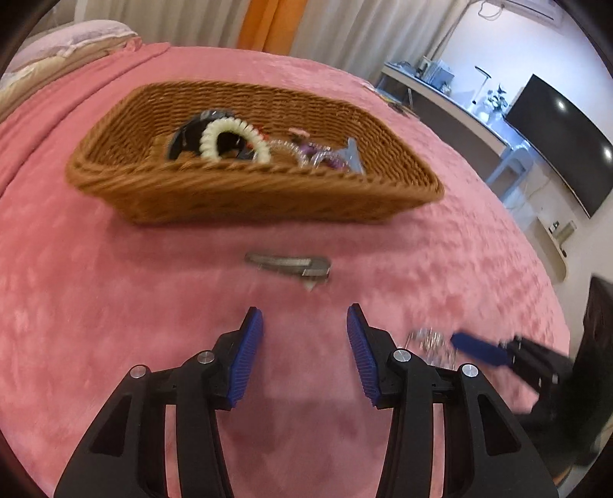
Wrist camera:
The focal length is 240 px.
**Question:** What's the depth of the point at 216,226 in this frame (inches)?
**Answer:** About 6.1 in from the camera.

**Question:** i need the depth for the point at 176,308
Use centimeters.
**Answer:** Roughly 11.4 cm from the viewpoint.

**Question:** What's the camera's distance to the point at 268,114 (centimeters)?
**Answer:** It's about 23.4 cm away.

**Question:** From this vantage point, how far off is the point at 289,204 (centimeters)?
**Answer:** Close to 15.2 cm.

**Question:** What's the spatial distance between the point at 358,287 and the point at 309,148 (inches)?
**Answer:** Close to 5.3 in.

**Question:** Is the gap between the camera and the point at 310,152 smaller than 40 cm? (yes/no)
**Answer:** Yes.

